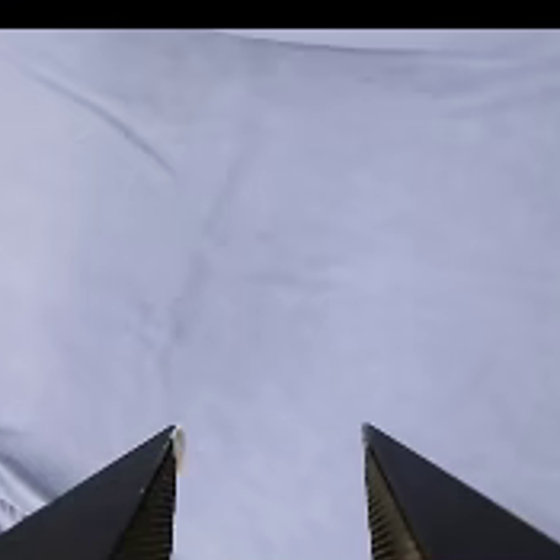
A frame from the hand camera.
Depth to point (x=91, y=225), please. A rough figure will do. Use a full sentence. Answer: From the lens, point (x=91, y=225) is about 41 cm away.
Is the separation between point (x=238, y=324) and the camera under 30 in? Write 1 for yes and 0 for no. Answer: 1
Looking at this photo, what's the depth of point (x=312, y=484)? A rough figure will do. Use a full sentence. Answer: Point (x=312, y=484) appears at a camera distance of 37 cm.
